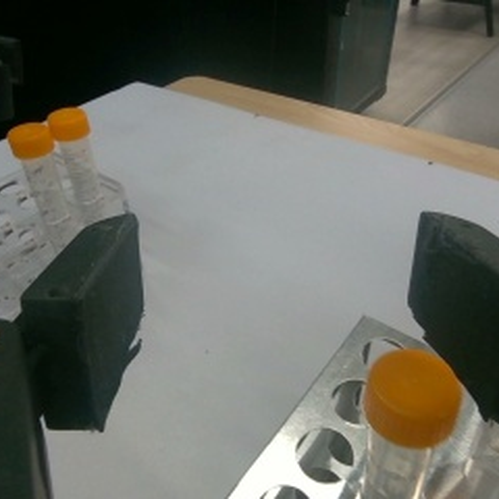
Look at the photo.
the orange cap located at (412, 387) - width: 2 cm.
